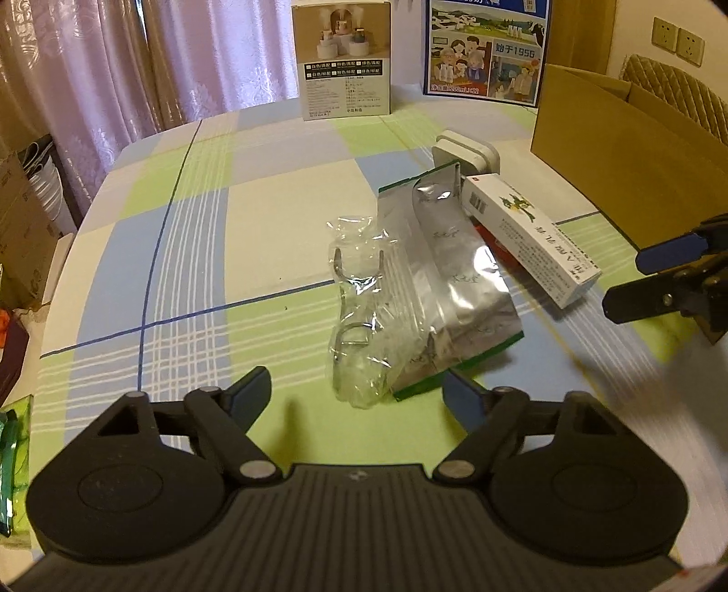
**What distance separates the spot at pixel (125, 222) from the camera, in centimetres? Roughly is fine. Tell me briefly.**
32 centimeters, roughly.

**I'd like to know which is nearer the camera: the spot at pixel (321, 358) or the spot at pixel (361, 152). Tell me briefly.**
The spot at pixel (321, 358).

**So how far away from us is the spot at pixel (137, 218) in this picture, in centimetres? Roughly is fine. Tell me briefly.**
I'd say 32 centimeters.

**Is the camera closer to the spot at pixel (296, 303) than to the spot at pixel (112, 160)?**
Yes.

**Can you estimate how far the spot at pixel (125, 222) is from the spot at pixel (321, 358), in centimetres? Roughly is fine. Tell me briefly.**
My estimate is 29 centimeters.

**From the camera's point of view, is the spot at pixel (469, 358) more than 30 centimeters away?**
No.

